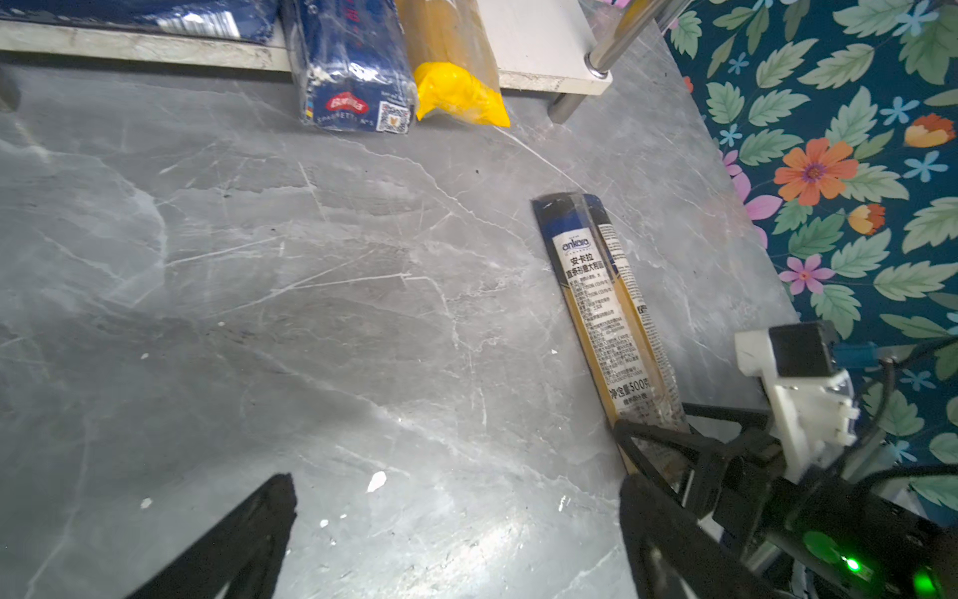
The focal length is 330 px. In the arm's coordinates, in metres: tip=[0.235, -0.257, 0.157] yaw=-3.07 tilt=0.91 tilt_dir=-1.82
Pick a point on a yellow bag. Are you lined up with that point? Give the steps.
Yellow bag: pixel (447, 44)
Going straight down, the gripper lands at: (371, 470)
Error right in the picture: about 0.009 m
Error up in the picture: about 0.234 m
Picture right, in the arm's axes = (cos(yaw), sin(yaw)) = (cos(-3.07), sin(-3.07)) = (-0.997, -0.072)
Picture up, in the arm's axes = (-sin(yaw), cos(yaw)) = (0.072, -0.997)
Move = error right * picture right + error up * picture up = 0.009 * (-0.997, -0.072) + 0.234 * (0.072, -0.997) = (0.008, -0.234) m
New position = tip + move = (0.235, -0.257) + (0.008, -0.234) = (0.243, -0.491) m
Length of the move = sqrt(0.008^2 + (-0.234)^2) = 0.234 m
Lined up (within 0.02 m)? 0.234 >= 0.02, so no
